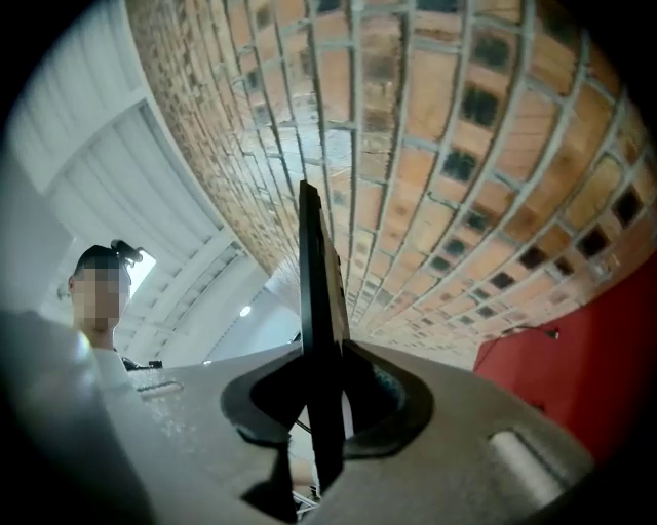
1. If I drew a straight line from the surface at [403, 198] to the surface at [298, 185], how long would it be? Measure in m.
about 0.25 m
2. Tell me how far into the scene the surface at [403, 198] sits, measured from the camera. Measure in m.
about 0.23 m
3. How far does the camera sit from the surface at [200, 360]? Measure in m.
about 1.59 m
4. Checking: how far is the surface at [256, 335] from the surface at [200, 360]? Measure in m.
about 4.29 m
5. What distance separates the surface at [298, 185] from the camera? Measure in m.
about 0.36 m
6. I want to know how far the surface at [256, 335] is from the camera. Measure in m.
about 5.46 m
